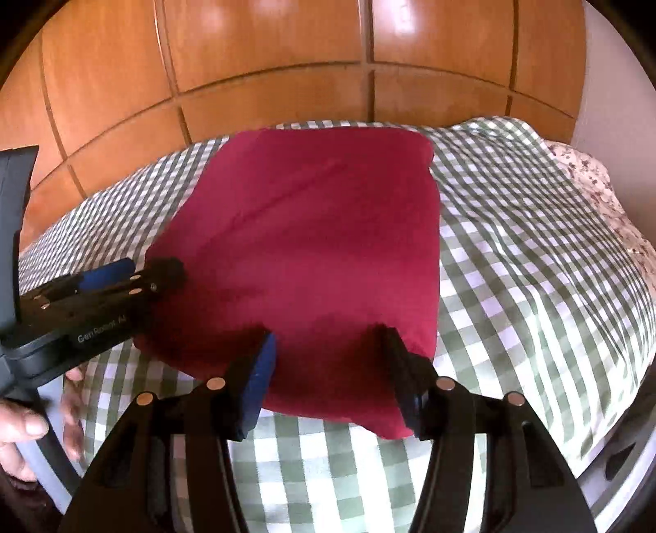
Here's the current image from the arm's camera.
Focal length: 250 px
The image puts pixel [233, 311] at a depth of 12.8 centimetres.
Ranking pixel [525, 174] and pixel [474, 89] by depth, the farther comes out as pixel [474, 89].
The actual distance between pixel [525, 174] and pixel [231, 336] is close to 48.2 centimetres.
